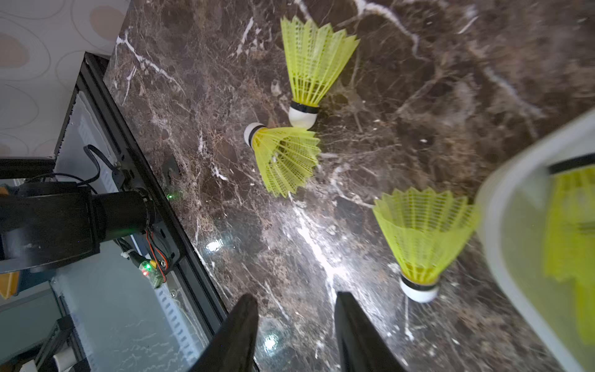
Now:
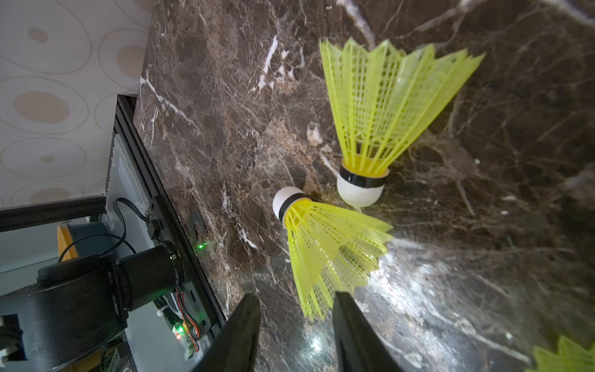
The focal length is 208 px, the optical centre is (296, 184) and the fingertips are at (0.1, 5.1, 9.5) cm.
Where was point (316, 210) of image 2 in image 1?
[272, 133]
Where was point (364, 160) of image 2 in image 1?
[303, 92]
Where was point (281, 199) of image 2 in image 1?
[249, 130]
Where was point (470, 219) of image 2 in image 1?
[360, 135]
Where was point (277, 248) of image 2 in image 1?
[244, 176]
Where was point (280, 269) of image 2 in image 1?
[246, 192]
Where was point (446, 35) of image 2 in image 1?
[351, 31]
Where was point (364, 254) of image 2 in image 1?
[305, 166]
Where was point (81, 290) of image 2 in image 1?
[71, 203]
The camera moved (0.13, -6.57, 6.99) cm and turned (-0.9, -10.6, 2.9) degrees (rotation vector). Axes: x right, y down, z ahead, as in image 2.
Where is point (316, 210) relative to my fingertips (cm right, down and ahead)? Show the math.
Same point in image 1: (272, 133)
Lens distortion: small
Without the rotation = (272, 133) rotated by (0.9, 10.6, -2.9) degrees = (308, 130)
Parallax in y = 130 - 210 = -80 px
Pixels from centre = 130 - 184 = -54 px
Depth = (focal length · move down - pixels from centre · move ahead) / parallax = (208 · (-6.57) - (-54) · 6.99) / (-80) = (-1366.56 - (-377.46)) / (-80) = -989.1 / (-80) = 12.4 cm
Right of the camera ≈ 1.2 cm
Down from the camera ≈ 1.4 cm
Offset = (right, down, depth) - fingertips = (1.2, 1.4, 12.4) - (0.1, 5.1, 9.5) = (1.1, -3.7, 2.9) cm
If I closed now, would that point be between the fingertips? no
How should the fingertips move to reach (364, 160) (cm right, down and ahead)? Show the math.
Same point in image 1: (303, 92)
Lens distortion: small, but non-square pixels can throw off triangulation
Depth by eye ≈ 10.3 cm
Right of the camera = (x - centre x) · depth / focal length = (364 - 296) · 10.3 / 208 = 3.4 cm
Down from the camera = (y - centre y) · depth / focal length = (160 - 184) · 10.3 / 208 = -1.2 cm
Offset = (right, down, depth) - fingertips = (3.4, -1.2, 10.3) - (0.1, 5.1, 9.5) = (3.3, -6.3, 0.8) cm
If I closed now, would that point be between the fingertips? no
